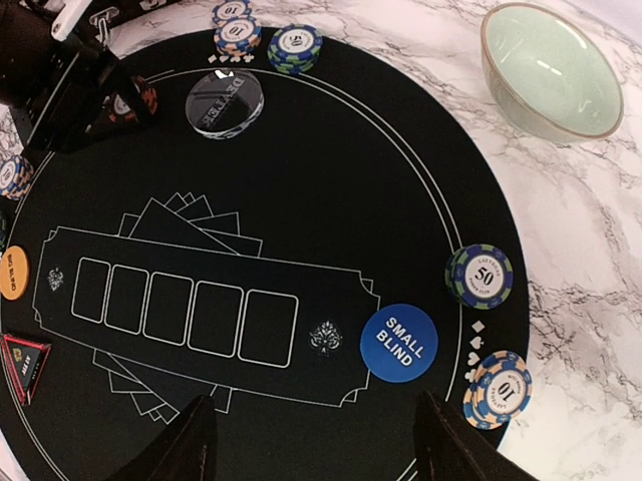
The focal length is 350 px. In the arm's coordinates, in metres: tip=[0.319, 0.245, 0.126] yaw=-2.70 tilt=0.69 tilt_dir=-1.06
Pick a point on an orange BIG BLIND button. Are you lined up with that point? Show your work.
Orange BIG BLIND button: at (14, 266)
Where the gripper would land, going straight down: (326, 364)
Error right in the picture ≈ -0.274 m
Error up in the picture ≈ 0.061 m
Picture right, in the arm's axes = (cos(yaw), sin(yaw)) = (cos(-2.70), sin(-2.70)) = (-0.904, -0.427)
Picture up, in the arm's axes = (-sin(yaw), cos(yaw)) = (0.427, -0.904)
Move = error right × picture right + error up × picture up = -0.274 × (-0.904, -0.427) + 0.061 × (0.427, -0.904) = (0.274, 0.062) m
New position = tip + move = (0.319, 0.245) + (0.274, 0.062) = (0.593, 0.307) m
Distance to move = √(0.274² + 0.062²) = 0.281 m
Lined up (within 0.02 m)? 0.281 ≥ 0.02, so no
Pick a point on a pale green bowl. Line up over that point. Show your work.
Pale green bowl: at (554, 85)
Where the gripper would land, going straight down: (326, 364)
Error right in the picture ≈ 0.185 m
Error up in the picture ≈ 0.189 m
Picture right, in the arm's axes = (cos(yaw), sin(yaw)) = (cos(-2.70), sin(-2.70)) = (-0.904, -0.427)
Picture up, in the arm's axes = (-sin(yaw), cos(yaw)) = (0.427, -0.904)
Move = error right × picture right + error up × picture up = 0.185 × (-0.904, -0.427) + 0.189 × (0.427, -0.904) = (-0.087, -0.250) m
New position = tip + move = (0.319, 0.245) + (-0.087, -0.250) = (0.232, -0.005) m
Distance to move = √((-0.087)² + (-0.250)²) = 0.265 m
Lined up to begin with (within 0.02 m)? 0.265 ≥ 0.02, so no
